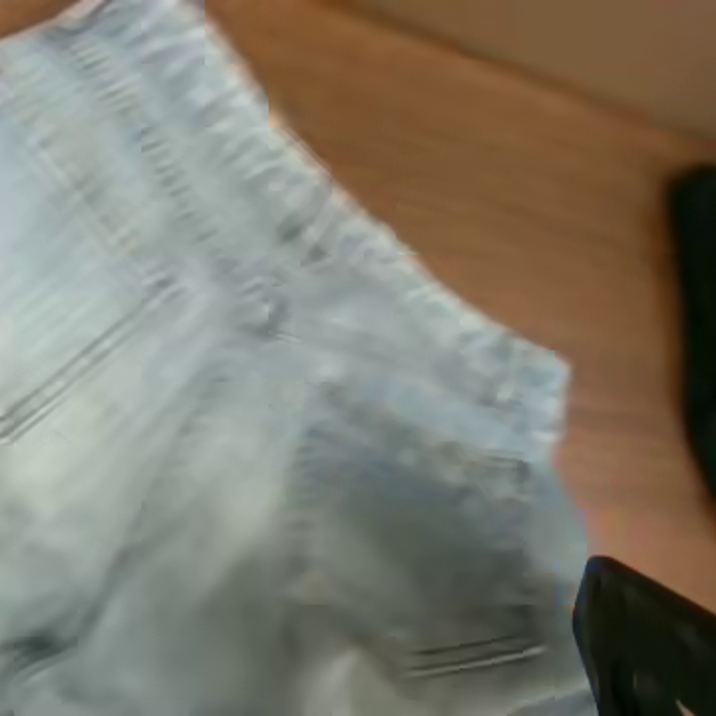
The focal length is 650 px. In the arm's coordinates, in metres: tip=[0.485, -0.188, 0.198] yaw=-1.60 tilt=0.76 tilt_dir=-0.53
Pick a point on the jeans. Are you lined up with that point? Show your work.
Jeans: pixel (44, 347)
Where the gripper would land if it went straight down: (69, 517)
Error right in the image ≈ -0.016 m
Error up in the image ≈ 0.076 m
Image right, in the arm's axes = (cos(yaw), sin(yaw)) = (cos(-1.60), sin(-1.60)) = (-0.029, -1.000)
Image up, in the arm's axes = (-sin(yaw), cos(yaw)) = (1.000, -0.029)
Move = error right · image right + error up · image up = -0.016 · (-0.029, -1.000) + 0.076 · (1.000, -0.029) = (0.076, 0.014) m
New position = tip + move = (0.485, -0.188) + (0.076, 0.014) = (0.561, -0.174) m
Length of the move = √(0.076² + 0.014²) = 0.077 m
Lined up (within 0.02 m)? 0.077 ≥ 0.02, so no
